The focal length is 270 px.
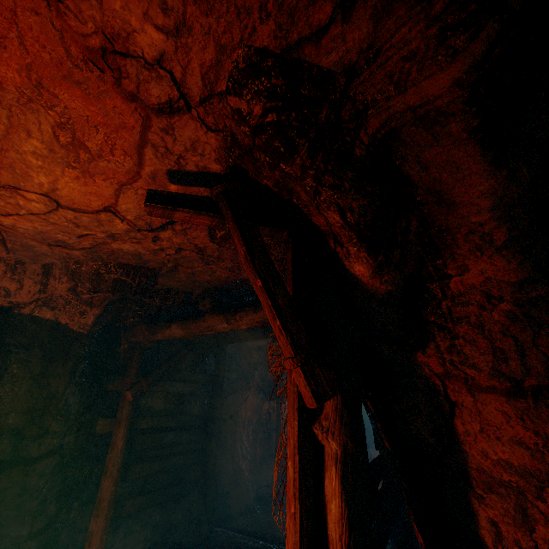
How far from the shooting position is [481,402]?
1750mm

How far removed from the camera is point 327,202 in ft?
6.64

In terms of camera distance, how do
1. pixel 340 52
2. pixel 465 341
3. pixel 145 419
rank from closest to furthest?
pixel 340 52, pixel 465 341, pixel 145 419

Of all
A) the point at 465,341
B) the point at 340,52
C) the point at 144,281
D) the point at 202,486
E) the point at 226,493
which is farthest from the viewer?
the point at 226,493

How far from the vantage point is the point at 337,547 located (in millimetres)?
1524

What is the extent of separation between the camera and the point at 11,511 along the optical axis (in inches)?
159

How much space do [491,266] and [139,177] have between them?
291 centimetres

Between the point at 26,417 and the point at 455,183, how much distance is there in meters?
6.18

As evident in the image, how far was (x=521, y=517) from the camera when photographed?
59.9 inches

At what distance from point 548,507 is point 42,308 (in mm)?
6030

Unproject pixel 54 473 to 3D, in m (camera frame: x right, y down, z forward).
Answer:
(-3.54, 3.19, 4.41)

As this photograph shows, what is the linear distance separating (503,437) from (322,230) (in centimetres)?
177

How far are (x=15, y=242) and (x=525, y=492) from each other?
5.71 metres

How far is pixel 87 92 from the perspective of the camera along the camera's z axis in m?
1.82

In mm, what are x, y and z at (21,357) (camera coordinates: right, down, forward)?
(-3874, 1265, 4195)

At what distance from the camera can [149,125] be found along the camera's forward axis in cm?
209

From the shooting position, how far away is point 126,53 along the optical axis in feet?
5.63

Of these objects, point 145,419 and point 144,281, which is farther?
point 145,419

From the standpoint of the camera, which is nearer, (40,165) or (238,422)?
(40,165)

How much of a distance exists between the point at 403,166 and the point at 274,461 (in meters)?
10.3

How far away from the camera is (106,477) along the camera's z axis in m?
4.63

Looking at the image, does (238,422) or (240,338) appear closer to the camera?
(240,338)

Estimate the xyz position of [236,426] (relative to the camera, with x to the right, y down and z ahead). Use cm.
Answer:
(-113, 449, 809)
